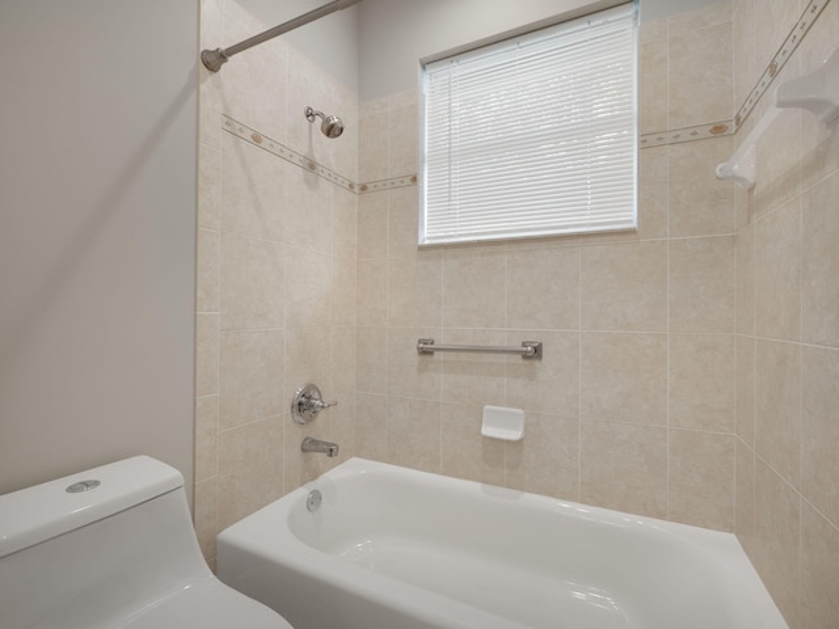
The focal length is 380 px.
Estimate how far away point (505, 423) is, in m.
1.600
